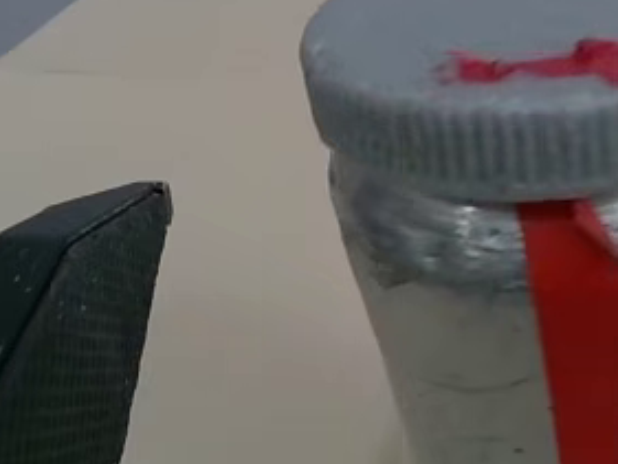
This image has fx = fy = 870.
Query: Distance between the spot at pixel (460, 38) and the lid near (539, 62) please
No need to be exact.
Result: 1 cm
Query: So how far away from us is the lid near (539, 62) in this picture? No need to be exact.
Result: 7 cm
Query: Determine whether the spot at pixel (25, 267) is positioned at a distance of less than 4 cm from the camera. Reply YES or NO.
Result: NO
